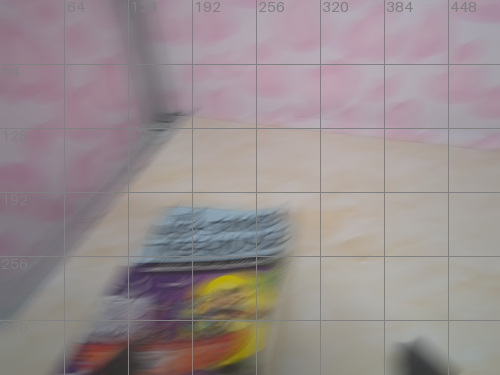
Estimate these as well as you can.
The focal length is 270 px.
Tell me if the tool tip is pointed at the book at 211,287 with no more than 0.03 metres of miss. Nope.
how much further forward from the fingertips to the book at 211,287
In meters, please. 0.085 metres ahead.
